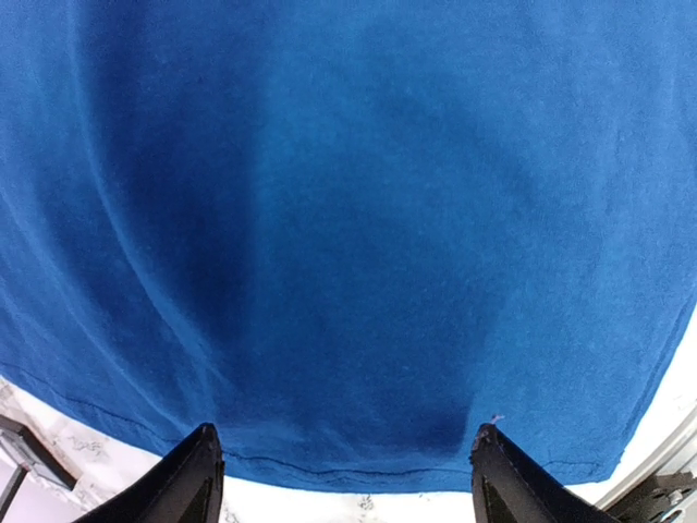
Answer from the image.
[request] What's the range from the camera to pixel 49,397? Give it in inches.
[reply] Close to 4.9 inches.
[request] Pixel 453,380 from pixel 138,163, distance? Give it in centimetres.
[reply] ~9.4 centimetres
